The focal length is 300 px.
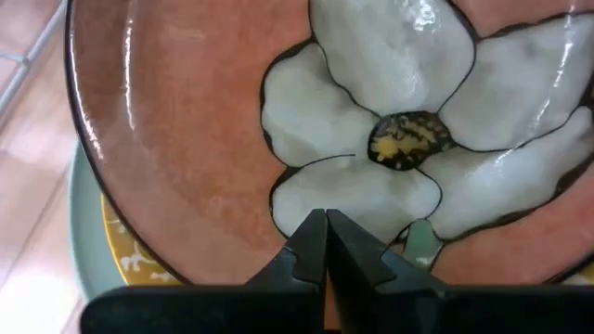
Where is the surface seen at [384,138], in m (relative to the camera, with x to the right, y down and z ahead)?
(0.031, -0.011, 0.109)

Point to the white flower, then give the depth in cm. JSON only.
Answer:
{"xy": [353, 189], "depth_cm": 11.0}

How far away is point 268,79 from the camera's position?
12.6 cm

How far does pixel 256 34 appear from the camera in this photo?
0.420ft

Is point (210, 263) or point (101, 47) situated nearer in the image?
point (210, 263)

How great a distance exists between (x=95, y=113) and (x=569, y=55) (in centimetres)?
17.8

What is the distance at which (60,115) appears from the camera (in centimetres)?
20.1

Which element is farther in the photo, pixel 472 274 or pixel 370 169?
pixel 370 169

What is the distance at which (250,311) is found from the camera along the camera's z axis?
35 millimetres

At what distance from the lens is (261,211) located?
0.117 m

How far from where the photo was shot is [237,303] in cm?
3.4

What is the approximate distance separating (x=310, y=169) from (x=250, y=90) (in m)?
0.043

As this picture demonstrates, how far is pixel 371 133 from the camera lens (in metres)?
0.111

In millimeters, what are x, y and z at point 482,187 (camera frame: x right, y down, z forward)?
(58, 6, 94)

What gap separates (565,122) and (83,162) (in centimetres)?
20.3

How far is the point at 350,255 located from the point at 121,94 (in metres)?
0.126

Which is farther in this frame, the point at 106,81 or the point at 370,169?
the point at 106,81

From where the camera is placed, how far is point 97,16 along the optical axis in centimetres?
13.8
